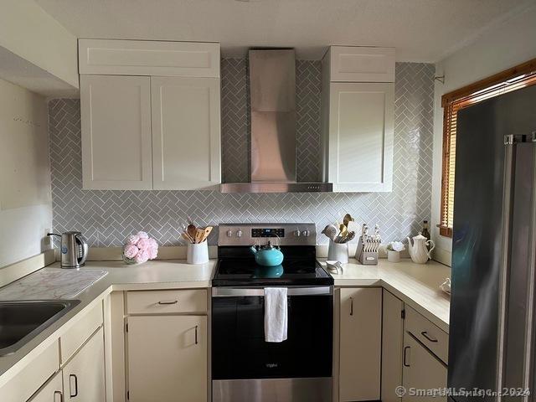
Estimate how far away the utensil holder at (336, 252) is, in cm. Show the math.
Edge pixels: (329, 240), (347, 263)
Real size: about 20.2 cm
Size in the image = sqrt((347 - 329)^2 + (263 - 240)^2) = 29 px
Focal length: about 350 px
Distance from the camera = focal length * real size / size in the image = 350 * 20.2 / 29 = 243.8 cm
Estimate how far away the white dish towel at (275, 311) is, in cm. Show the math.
Edge pixels: (276, 287), (275, 342)
Real size: about 31.7 cm
Size in the image = sqrt((276 - 275)^2 + (342 - 287)^2) = 55 px
Distance from the camera = focal length * real size / size in the image = 350 * 31.7 / 55 = 201.7 cm
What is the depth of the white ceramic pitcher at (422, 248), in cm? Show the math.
Edge pixels: (421, 234), (421, 263)
Real size: about 21.2 cm
Size in the image = 263 - 234 = 29 px
Distance from the camera = focal length * real size / size in the image = 350 * 21.2 / 29 = 255.9 cm
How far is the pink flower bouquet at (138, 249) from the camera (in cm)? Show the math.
Edge pixels: (123, 247), (158, 247)
Real size: about 23.5 cm
Size in the image = 158 - 123 = 35 px
Distance from the camera = focal length * real size / size in the image = 350 * 23.5 / 35 = 235.0 cm
